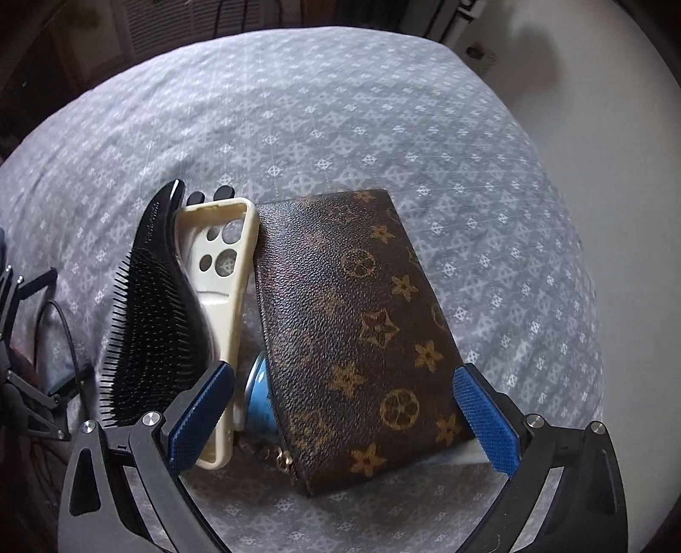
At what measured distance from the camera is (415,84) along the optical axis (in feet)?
0.957

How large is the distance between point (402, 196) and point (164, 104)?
0.392 meters

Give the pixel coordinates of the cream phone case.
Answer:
(221, 272)

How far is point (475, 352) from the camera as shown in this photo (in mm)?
189

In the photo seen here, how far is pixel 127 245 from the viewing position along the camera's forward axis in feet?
0.680

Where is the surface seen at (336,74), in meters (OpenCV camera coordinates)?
(-0.004, -0.295, 0.288)

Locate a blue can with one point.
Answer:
(260,395)

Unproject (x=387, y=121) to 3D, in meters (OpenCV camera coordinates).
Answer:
(0.059, -0.194, 0.274)

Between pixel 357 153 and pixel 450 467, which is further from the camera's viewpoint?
pixel 357 153

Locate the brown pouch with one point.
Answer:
[357,327]

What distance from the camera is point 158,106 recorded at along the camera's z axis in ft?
0.867

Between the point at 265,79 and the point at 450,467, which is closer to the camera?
the point at 450,467

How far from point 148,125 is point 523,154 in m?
0.566

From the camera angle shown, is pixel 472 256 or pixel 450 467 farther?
pixel 472 256

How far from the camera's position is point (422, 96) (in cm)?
28.7

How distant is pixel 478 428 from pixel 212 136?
36.8 centimetres

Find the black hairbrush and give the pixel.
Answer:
[148,322]

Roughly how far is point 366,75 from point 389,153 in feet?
0.520

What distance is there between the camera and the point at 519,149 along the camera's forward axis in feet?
0.932

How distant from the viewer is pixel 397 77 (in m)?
0.292

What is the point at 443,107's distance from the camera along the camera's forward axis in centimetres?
28.5
